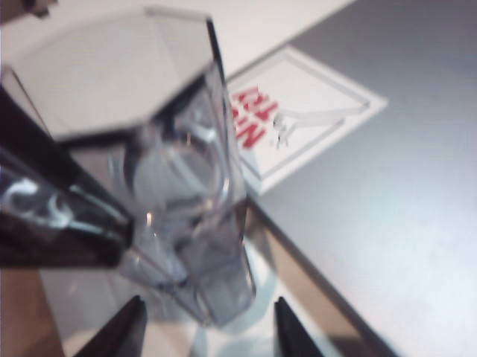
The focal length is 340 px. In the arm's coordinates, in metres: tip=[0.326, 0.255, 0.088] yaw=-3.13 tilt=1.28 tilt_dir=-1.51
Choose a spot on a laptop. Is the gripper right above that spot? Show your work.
Laptop: at (403, 186)
Where the gripper would land: (238, 353)
Gap right in the picture ≈ 0.076 m
Gap up in the picture ≈ 0.067 m
Picture right, in the arm's axes = (cos(yaw), sin(yaw)) = (cos(-3.13), sin(-3.13)) = (-1.000, -0.012)
Picture up, in the arm's axes = (-sin(yaw), cos(yaw)) = (0.012, -1.000)
Move = gap right × picture right + gap up × picture up = 0.076 × (-1.000, -0.012) + 0.067 × (0.012, -1.000) = (-0.075, -0.068) m
New position = tip + move = (0.326, 0.255) + (-0.075, -0.068) = (0.251, 0.187) m
Distance to move = √((-0.075)² + (-0.068)²) = 0.101 m
Lined up (within 0.02 m)? 0.101 ≥ 0.02, so no
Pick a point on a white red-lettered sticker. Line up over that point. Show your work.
White red-lettered sticker: at (298, 120)
Where the gripper would land: (238, 353)
Gap right in the picture ≈ 0.033 m
Gap up in the picture ≈ 0.121 m
Picture right, in the arm's axes = (cos(yaw), sin(yaw)) = (cos(-3.13), sin(-3.13)) = (-1.000, -0.012)
Picture up, in the arm's axes = (-sin(yaw), cos(yaw)) = (0.012, -1.000)
Move = gap right × picture right + gap up × picture up = 0.033 × (-1.000, -0.012) + 0.121 × (0.012, -1.000) = (-0.032, -0.121) m
New position = tip + move = (0.326, 0.255) + (-0.032, -0.121) = (0.294, 0.134) m
Distance to move = √((-0.032)² + (-0.121)²) = 0.125 m
Lined up before the move (within 0.02 m)? 0.125 ≥ 0.02, so no
